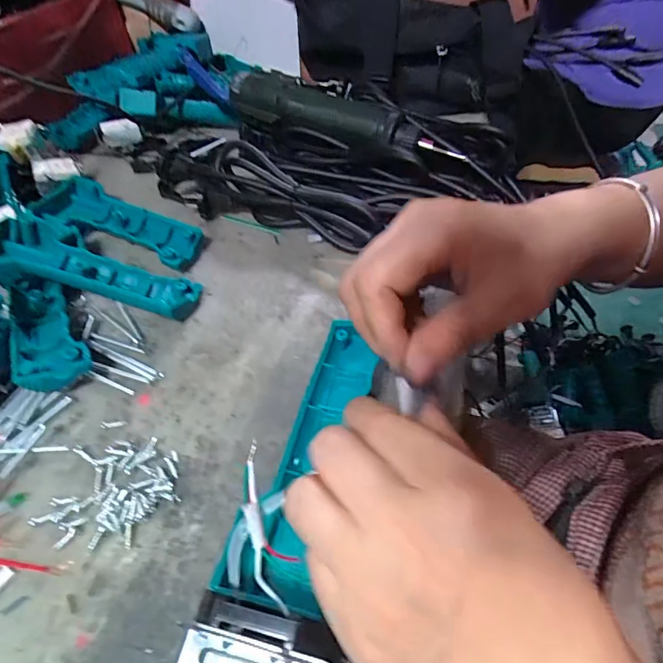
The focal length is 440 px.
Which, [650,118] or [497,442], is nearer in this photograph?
[497,442]

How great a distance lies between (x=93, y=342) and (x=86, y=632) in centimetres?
18.3

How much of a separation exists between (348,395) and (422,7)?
0.46 m

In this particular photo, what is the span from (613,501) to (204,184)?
1.351ft

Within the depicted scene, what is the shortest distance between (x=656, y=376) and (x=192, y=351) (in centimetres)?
101.5

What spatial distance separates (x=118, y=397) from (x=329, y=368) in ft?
0.47

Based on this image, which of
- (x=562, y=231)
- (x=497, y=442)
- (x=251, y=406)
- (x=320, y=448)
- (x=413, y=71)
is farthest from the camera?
(x=413, y=71)

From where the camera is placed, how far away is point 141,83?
486mm

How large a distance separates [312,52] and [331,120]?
0.656 ft

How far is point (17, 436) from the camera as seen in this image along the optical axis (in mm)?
272

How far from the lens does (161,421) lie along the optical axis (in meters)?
0.28

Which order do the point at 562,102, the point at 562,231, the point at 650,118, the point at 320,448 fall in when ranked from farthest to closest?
the point at 650,118, the point at 562,102, the point at 562,231, the point at 320,448

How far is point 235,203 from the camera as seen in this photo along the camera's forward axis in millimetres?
403

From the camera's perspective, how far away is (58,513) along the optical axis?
0.24 metres

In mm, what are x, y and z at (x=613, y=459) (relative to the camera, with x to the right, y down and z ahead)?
(238, 108, 360)

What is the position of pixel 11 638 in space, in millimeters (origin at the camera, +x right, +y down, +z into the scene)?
(-150, 144, 208)

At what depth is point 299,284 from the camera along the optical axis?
13.87 inches

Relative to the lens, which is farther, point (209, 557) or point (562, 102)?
point (562, 102)

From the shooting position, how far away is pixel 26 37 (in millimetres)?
508

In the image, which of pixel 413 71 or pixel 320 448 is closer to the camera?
pixel 320 448

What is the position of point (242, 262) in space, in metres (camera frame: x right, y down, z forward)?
(-0.076, -0.060, 0.377)

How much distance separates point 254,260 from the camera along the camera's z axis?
37.5cm

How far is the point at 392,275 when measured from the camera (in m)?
0.17
